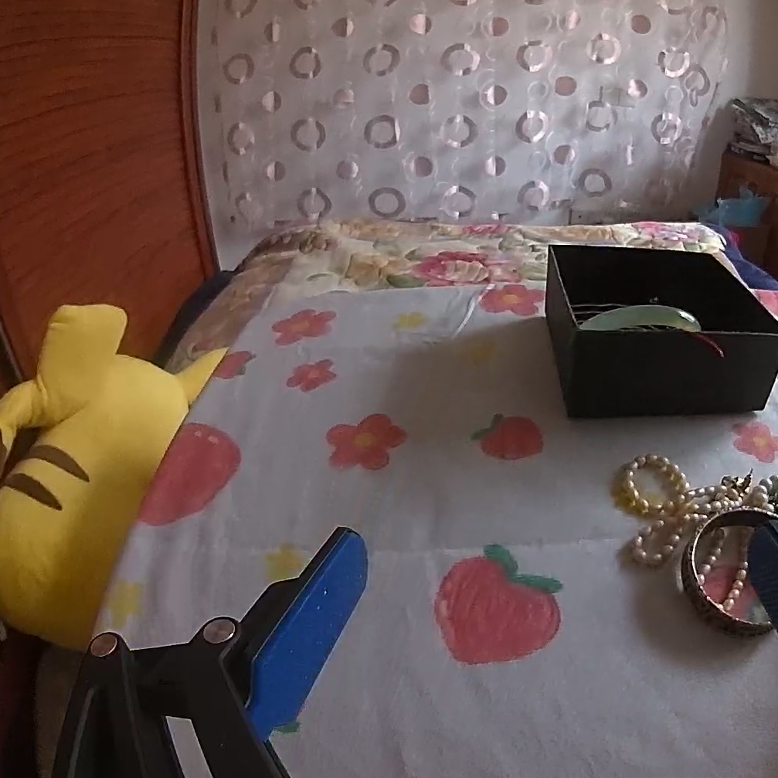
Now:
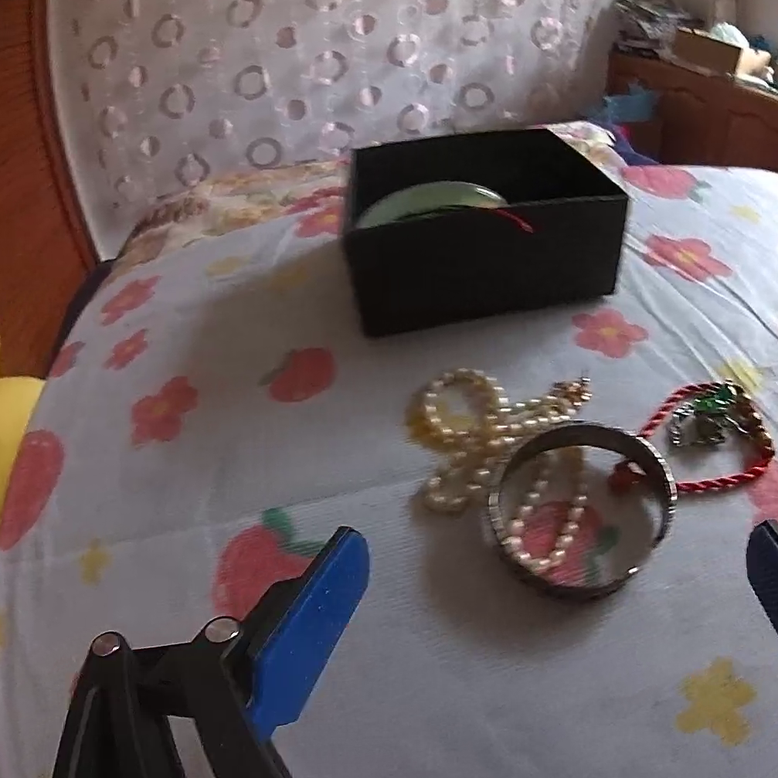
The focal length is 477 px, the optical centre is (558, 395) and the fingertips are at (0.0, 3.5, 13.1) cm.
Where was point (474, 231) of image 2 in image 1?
[678, 349]
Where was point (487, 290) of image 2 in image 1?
[673, 395]
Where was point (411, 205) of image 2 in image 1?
[631, 319]
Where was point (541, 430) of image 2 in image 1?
[720, 512]
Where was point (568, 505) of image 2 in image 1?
[736, 568]
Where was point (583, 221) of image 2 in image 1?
[757, 351]
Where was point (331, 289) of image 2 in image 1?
[528, 367]
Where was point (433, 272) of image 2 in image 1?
[638, 375]
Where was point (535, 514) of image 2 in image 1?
[712, 572]
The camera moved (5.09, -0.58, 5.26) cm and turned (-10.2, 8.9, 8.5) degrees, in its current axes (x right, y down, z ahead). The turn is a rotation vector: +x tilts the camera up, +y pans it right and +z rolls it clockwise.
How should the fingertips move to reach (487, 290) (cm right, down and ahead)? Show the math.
Match in image 1: (673, 395)
Lens distortion: small
Corrected for the turn = (673, 395) rotated by (10.2, -8.9, -8.5) degrees = (591, 299)
Disparity in x = 591 - 487 = 104 px
Pixels from centre = 591 - 558 = 33 px
Depth = (focal length · move right - pixels from centre · move ahead) / disparity = (477 · 5.09 - 33 · 5.26) / 104 = (2427.93 - 173.58) / 104 = 2254.35 / 104 = 21.7 cm
Right of the camera = (x - centre x) · depth / focal length = (487 - 558) · 21.7 / 477 = -3.2 cm
Down from the camera = (y - centre y) · depth / focal length = (290 - 395) · 21.7 / 477 = -4.8 cm
Offset = (right, down, depth) - fingertips = (-3.2, -4.8, 21.7) - (0.0, 3.5, 13.1) = (-3.2, -8.3, 8.6) cm
Would closing now pinch that exact spot? no
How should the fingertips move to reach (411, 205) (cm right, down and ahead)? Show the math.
Match in image 1: (631, 319)
Lens distortion: too large to triangulate
Depth ≈ 17.0 cm
Right of the camera ≈ -5.8 cm
Down from the camera ≈ -7.5 cm
Offset = (right, down, depth) - fingertips = (-5.8, -7.5, 17.0) - (0.0, 3.5, 13.1) = (-5.8, -11.0, 3.9) cm
Would closing now pinch that exact spot? no
